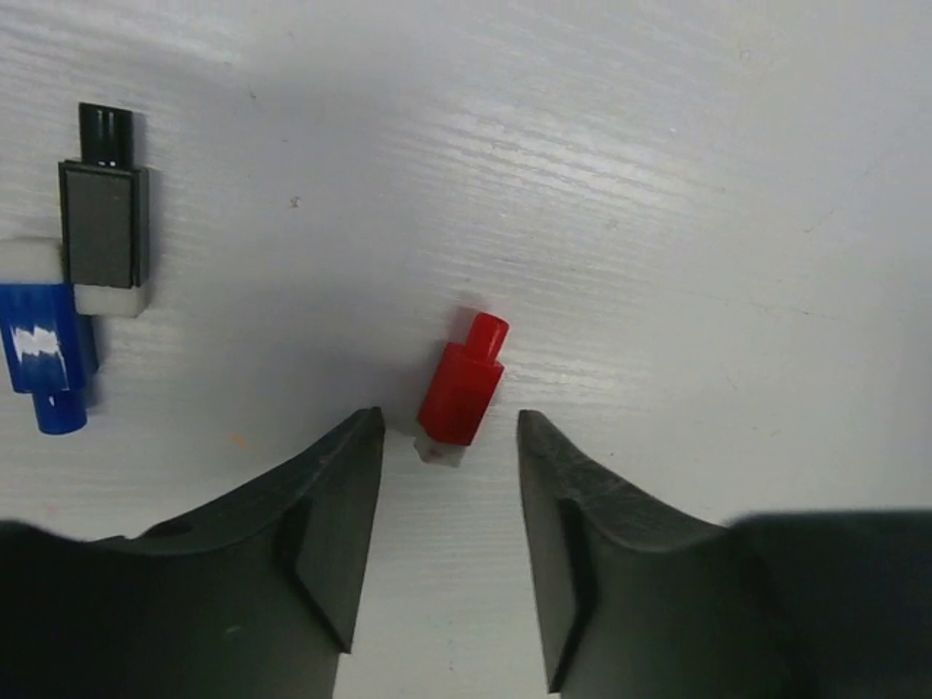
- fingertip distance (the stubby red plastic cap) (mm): 15
